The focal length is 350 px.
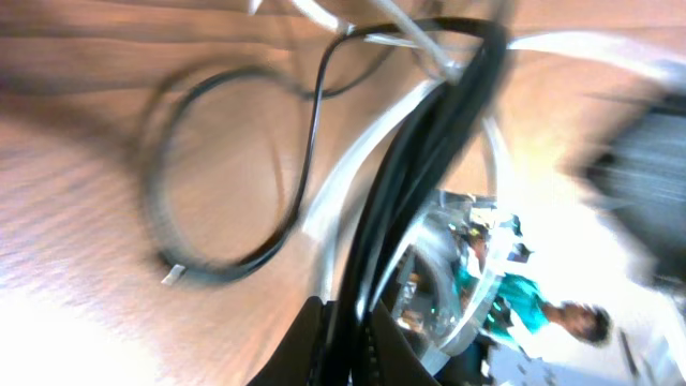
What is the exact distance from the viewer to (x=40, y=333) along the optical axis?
11.9cm

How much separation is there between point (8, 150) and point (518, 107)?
2.822 feet

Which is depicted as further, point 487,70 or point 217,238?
point 217,238

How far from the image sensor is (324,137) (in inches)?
11.88

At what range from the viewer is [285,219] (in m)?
0.261

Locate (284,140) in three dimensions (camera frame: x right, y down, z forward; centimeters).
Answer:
(-4.3, -3.7, 24.6)

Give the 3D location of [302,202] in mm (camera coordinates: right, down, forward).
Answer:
(-35, 7, 283)

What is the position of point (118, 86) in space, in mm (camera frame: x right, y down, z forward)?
(-87, -41, 132)

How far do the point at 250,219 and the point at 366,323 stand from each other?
15.7cm

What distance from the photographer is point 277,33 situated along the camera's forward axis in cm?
21.9

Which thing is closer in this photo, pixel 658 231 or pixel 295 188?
pixel 658 231

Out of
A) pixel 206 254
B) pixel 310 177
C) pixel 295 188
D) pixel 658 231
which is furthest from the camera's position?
pixel 310 177

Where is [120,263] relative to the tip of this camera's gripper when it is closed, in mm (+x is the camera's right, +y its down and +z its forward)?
(-93, -5, 48)

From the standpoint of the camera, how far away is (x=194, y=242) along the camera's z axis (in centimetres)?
18.0

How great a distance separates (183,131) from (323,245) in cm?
19.7

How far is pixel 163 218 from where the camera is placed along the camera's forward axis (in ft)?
0.525

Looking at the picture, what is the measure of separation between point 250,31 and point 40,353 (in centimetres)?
17.4

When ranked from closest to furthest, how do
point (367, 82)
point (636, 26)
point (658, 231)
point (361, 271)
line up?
1. point (361, 271)
2. point (658, 231)
3. point (367, 82)
4. point (636, 26)

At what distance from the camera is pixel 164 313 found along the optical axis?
0.553ft

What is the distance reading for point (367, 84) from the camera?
38.0 centimetres

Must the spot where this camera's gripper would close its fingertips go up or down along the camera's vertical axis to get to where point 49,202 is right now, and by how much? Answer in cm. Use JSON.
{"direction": "up", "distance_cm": 3.1}

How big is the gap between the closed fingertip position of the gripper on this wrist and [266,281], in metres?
0.167

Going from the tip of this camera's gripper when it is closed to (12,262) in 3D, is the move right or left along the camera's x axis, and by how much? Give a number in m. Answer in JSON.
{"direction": "left", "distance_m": 0.105}

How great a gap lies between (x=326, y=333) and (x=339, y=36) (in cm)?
27.8

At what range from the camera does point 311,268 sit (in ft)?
1.036

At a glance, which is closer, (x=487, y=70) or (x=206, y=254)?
(x=487, y=70)

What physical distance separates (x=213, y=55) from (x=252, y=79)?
3.2 cm
